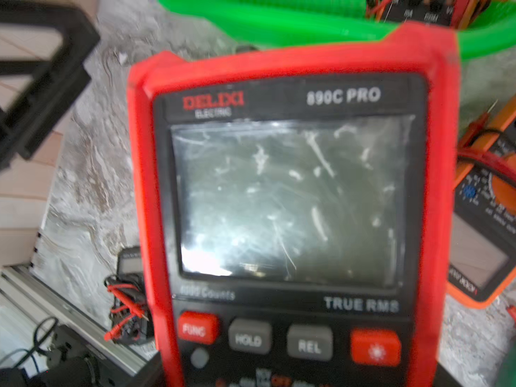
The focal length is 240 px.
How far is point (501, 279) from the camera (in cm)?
18.1
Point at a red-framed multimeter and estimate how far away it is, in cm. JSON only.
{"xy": [295, 153], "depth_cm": 5.7}
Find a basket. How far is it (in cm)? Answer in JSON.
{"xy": [262, 22], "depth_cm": 20.4}
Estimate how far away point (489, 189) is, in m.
0.18
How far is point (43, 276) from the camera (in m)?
0.43
